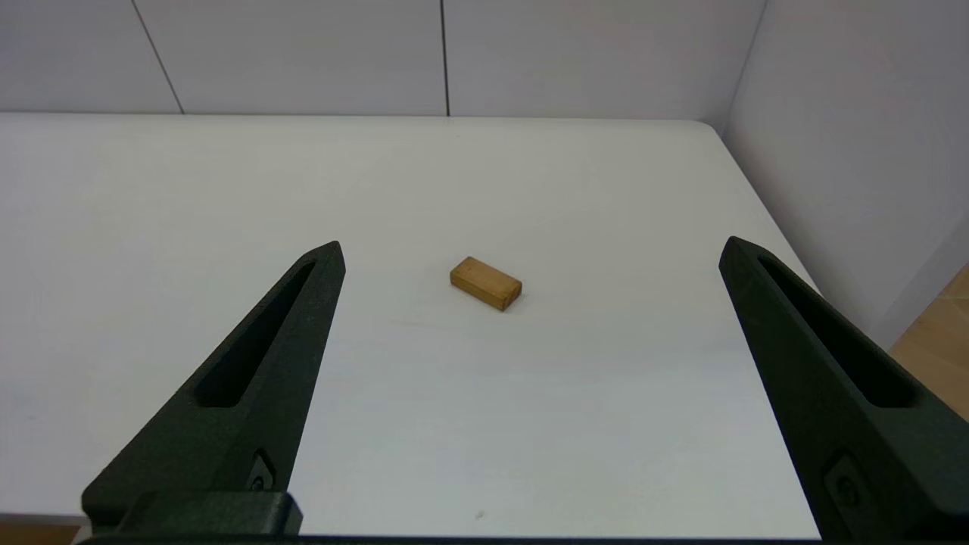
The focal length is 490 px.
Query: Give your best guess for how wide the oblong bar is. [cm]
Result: About 3.1 centimetres
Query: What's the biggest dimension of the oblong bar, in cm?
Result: About 6.0 centimetres
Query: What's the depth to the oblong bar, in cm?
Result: About 39.6 centimetres
